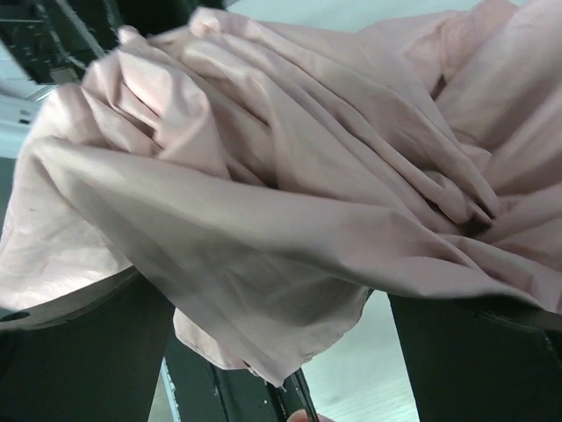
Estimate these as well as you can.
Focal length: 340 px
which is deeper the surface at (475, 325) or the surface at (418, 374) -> The surface at (418, 374) is farther.
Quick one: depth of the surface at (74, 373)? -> It's 7.4 cm away.
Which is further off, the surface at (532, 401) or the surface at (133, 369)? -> The surface at (133, 369), by depth.
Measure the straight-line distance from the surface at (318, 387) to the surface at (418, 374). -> That's roughly 31.9 cm.
